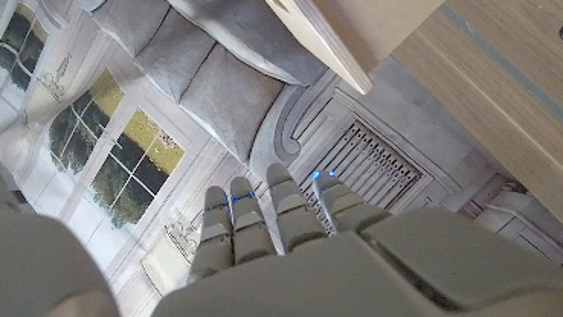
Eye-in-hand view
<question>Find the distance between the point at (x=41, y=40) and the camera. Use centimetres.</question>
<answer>81.2 centimetres</answer>
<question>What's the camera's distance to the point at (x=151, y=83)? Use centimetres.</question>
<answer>70.7 centimetres</answer>
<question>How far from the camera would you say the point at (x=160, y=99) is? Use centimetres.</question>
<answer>70.8 centimetres</answer>
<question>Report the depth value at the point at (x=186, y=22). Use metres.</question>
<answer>0.731 metres</answer>
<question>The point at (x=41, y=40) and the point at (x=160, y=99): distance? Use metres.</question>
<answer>0.437 metres</answer>
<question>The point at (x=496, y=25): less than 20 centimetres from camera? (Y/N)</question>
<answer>N</answer>
